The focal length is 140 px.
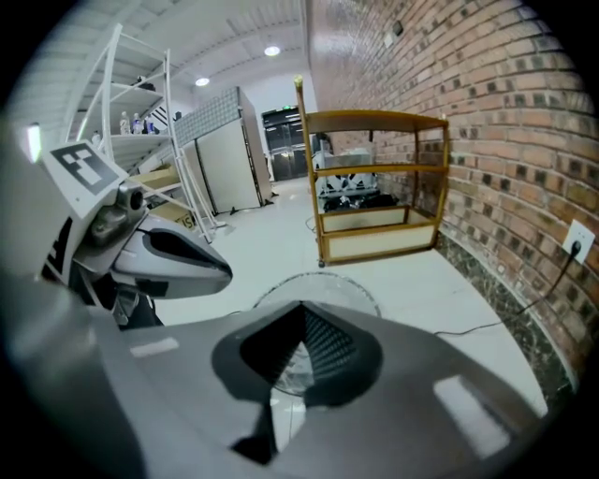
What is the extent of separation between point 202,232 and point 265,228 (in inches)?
23.23

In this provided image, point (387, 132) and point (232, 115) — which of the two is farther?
point (232, 115)

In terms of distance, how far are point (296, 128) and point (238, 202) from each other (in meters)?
4.296

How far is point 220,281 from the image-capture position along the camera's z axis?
0.377ft

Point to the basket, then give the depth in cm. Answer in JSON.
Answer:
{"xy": [320, 284], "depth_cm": 31.1}

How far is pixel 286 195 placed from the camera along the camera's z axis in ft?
8.386

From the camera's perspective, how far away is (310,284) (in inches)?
12.29

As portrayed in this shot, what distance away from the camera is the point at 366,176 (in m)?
1.289

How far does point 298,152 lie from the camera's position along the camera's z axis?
477.3 centimetres

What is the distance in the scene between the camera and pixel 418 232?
23.22 inches

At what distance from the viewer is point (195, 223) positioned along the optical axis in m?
1.100

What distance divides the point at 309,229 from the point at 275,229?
31.1 centimetres

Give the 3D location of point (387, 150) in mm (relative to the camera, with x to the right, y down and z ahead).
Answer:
(729, -736, 1003)

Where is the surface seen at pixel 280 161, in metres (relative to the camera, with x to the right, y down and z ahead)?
(-0.828, -2.777, 4.909)

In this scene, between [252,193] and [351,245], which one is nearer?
[351,245]

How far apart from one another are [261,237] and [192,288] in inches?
42.05

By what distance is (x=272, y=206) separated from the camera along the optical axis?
6.542ft

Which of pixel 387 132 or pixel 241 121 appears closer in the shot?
pixel 387 132
